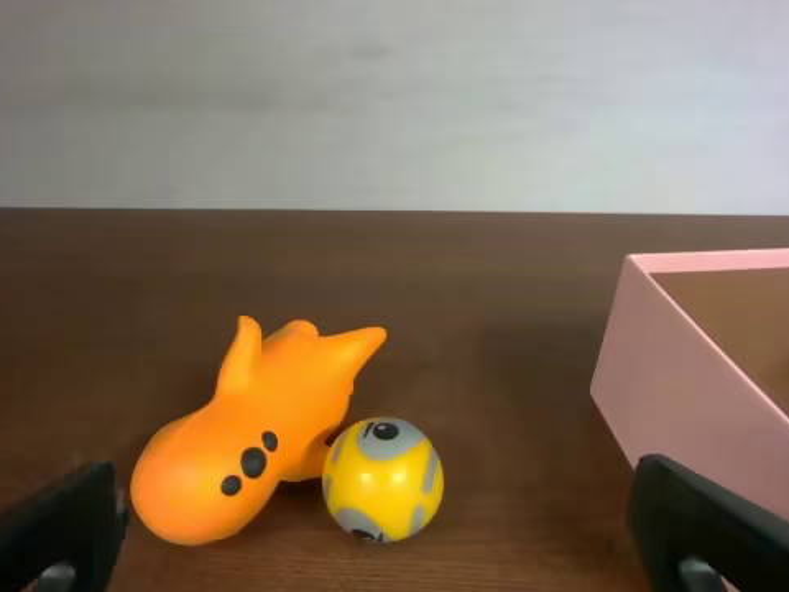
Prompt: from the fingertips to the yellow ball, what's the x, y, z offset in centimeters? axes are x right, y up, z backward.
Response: 0.1, -4.5, -13.9

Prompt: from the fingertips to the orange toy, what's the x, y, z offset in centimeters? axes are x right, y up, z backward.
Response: -6.3, -3.5, -15.4

